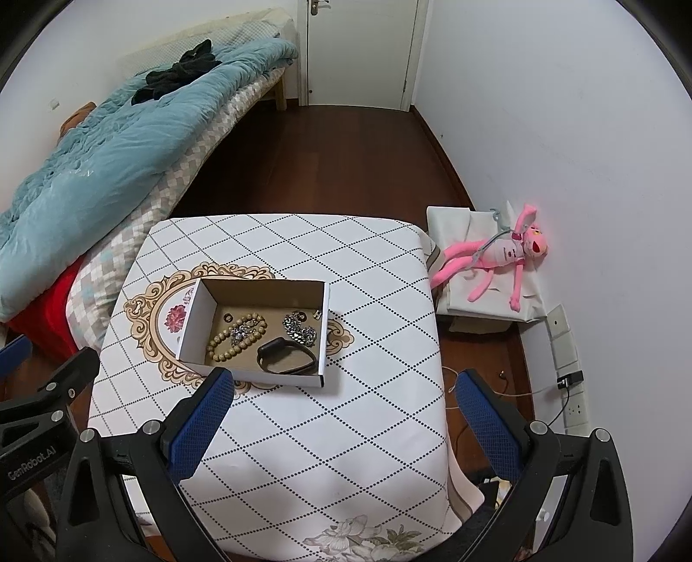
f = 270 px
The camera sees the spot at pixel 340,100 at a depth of 1805 millimetres.
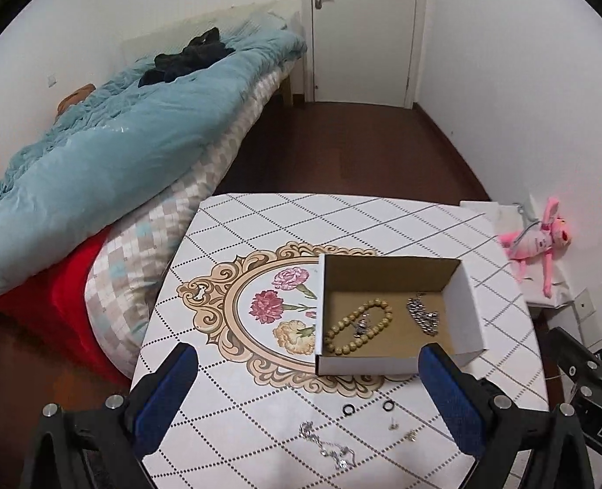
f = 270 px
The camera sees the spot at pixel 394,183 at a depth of 1250 millimetres.
